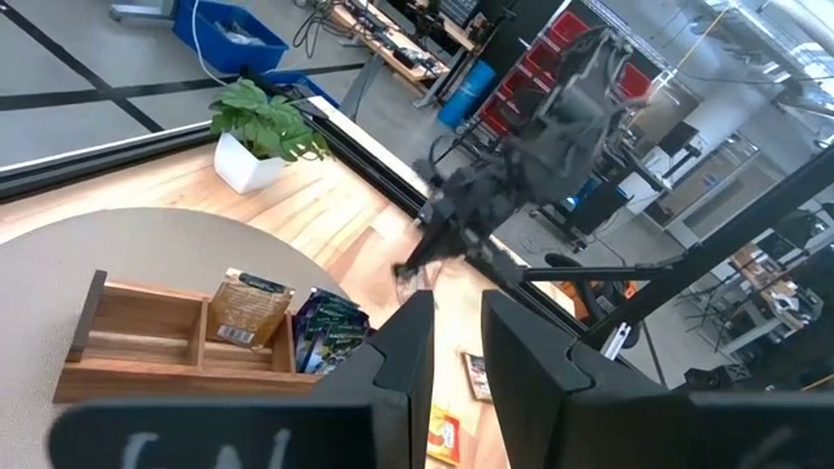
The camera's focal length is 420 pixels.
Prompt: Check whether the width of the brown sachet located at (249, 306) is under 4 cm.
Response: Nope

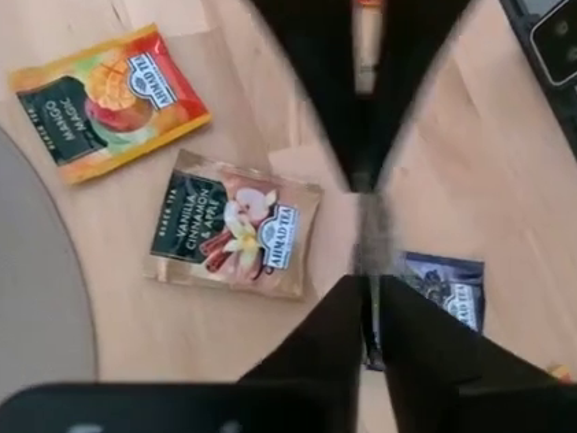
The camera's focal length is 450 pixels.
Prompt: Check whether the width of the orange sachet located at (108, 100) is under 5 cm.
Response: Nope

